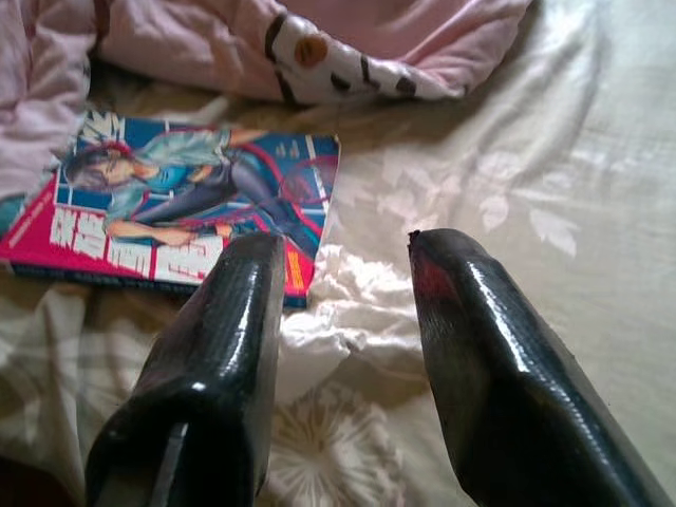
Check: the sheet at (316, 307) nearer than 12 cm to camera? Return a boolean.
false

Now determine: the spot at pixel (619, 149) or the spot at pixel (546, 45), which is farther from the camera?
spot at pixel (546, 45)

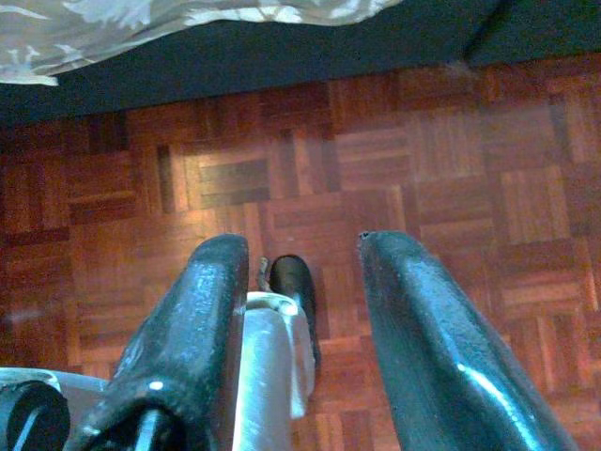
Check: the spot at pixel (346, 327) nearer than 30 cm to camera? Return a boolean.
false

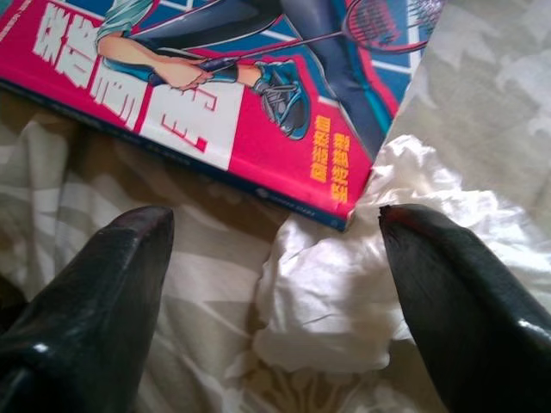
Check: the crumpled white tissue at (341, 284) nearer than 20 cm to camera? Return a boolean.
true

